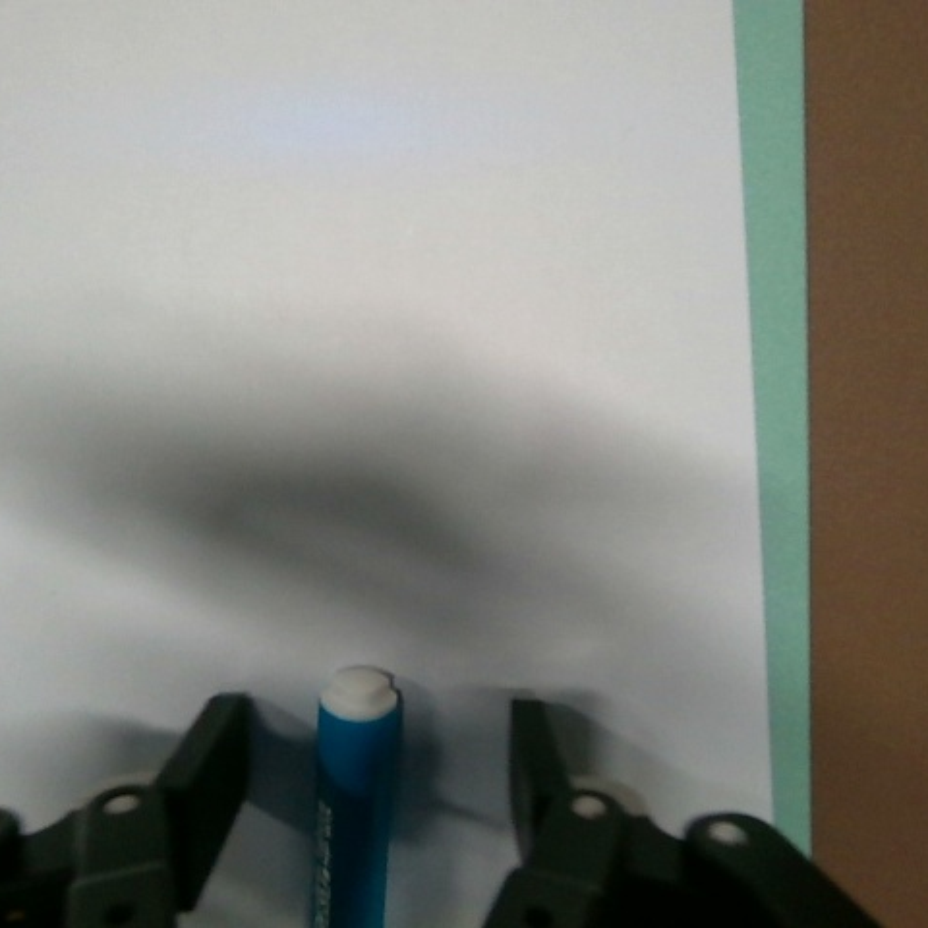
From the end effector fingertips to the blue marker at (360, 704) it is 2 centimeters.
